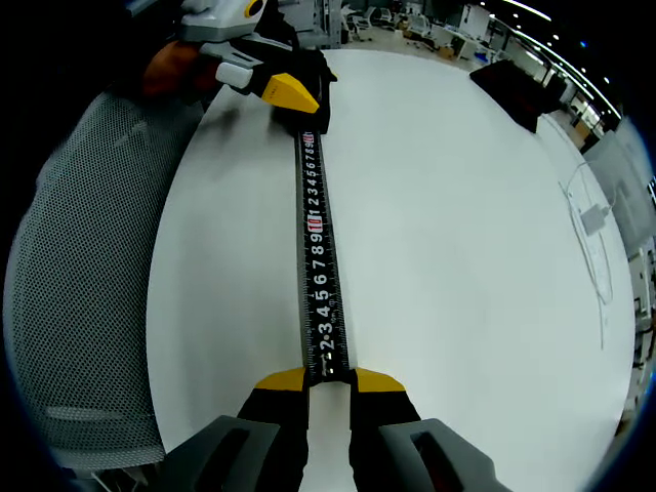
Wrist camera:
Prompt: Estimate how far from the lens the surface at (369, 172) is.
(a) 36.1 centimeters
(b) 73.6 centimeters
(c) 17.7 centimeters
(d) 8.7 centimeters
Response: c

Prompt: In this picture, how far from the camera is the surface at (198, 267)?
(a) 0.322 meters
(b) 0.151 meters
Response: b

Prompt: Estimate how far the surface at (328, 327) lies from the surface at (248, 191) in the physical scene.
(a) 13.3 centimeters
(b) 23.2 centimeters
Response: a

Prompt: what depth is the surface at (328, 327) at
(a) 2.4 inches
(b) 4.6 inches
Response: b

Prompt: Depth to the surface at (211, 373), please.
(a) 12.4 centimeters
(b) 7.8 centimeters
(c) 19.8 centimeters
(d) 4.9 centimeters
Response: a

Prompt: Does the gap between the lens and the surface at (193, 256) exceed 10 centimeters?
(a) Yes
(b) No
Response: a

